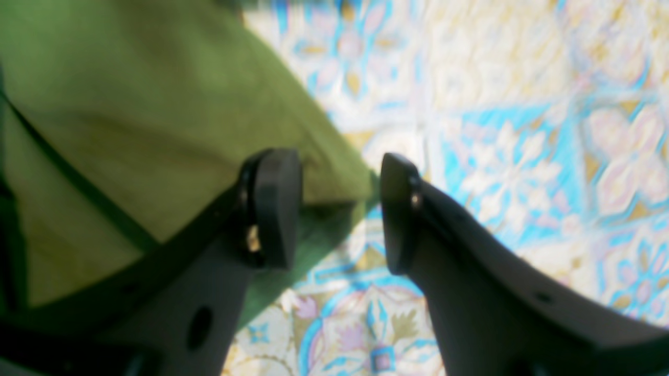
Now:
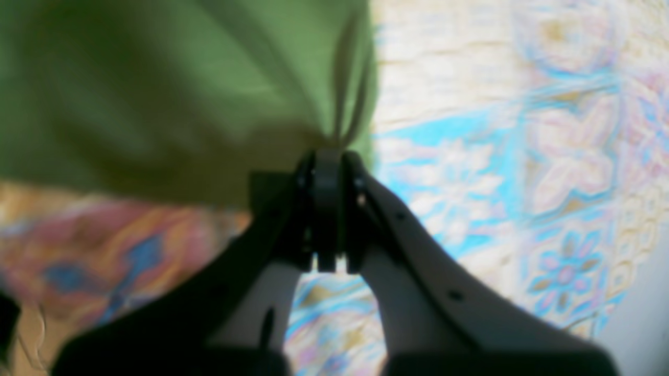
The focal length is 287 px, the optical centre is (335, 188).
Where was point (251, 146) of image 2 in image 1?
out of view
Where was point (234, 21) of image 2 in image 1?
out of view
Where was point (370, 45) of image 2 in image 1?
out of view
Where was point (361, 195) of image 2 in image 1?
on the gripper
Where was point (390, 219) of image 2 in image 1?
on the gripper
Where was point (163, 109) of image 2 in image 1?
out of view
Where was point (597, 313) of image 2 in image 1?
out of view
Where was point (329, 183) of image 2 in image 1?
moved
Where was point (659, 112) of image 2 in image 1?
out of view
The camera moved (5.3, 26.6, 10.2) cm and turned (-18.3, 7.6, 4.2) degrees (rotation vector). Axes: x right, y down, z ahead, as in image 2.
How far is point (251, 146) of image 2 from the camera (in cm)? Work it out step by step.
Match in image 1: out of view, so can't triangulate
Depth ~ 13.1 cm
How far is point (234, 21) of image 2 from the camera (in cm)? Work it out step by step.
Match in image 1: out of view, so can't triangulate
Depth ~ 11.7 cm
